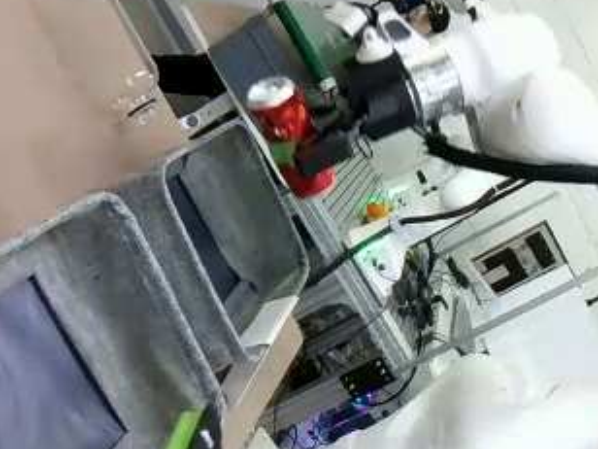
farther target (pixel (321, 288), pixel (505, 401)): pixel (321, 288)
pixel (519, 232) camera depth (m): 2.5
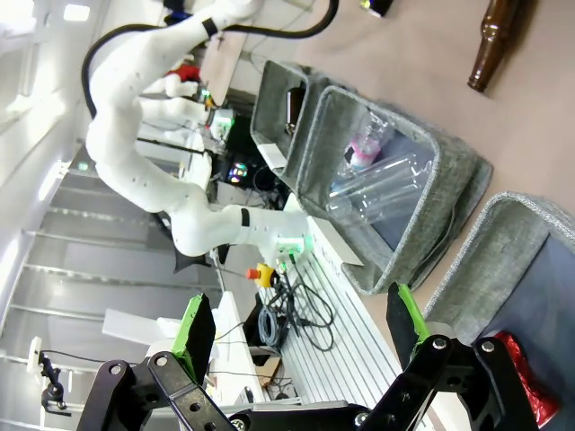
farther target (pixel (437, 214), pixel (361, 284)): pixel (361, 284)
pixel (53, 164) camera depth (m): 3.3
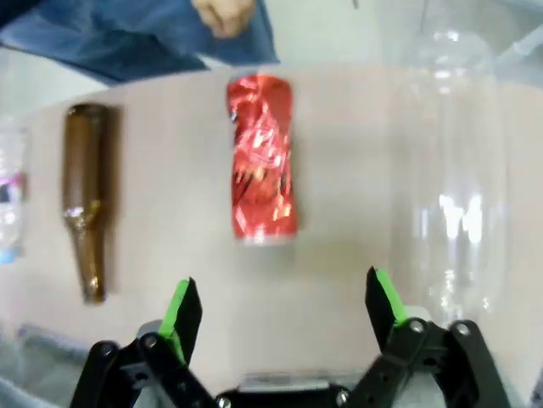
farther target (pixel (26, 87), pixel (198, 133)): pixel (26, 87)
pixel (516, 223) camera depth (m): 0.2
